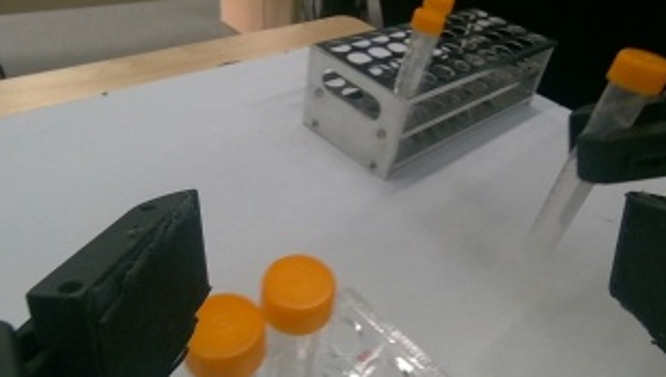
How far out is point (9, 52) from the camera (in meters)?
1.856

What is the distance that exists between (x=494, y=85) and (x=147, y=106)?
30.9 cm

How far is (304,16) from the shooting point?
1890mm

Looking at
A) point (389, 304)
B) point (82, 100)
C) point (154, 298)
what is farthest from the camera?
point (82, 100)

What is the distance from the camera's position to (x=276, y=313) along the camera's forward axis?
12.5 cm

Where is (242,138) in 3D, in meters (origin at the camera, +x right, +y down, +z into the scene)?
(-0.074, -0.041, 0.396)

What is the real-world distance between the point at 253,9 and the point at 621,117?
7.066 ft

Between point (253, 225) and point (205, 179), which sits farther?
point (205, 179)

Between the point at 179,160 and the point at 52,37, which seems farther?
the point at 52,37

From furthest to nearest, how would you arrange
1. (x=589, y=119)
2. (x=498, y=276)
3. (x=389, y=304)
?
(x=498, y=276) → (x=389, y=304) → (x=589, y=119)

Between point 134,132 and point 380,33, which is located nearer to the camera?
point 134,132

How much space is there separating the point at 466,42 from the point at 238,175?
0.242 metres

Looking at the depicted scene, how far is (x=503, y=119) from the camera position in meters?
0.474

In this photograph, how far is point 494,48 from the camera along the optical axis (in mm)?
426

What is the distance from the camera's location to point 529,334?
10.63 inches

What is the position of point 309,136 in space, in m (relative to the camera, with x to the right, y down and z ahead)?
(-0.020, -0.045, 0.410)

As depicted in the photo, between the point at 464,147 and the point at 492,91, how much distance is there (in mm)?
57

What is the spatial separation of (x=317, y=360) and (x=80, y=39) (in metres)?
2.231

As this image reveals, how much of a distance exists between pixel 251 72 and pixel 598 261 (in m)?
0.363

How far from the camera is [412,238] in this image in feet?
1.066

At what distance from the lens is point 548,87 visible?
3.619 feet

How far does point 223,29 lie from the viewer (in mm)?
2297

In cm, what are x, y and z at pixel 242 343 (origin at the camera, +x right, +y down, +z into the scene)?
(-2.2, 3.8, 11.3)
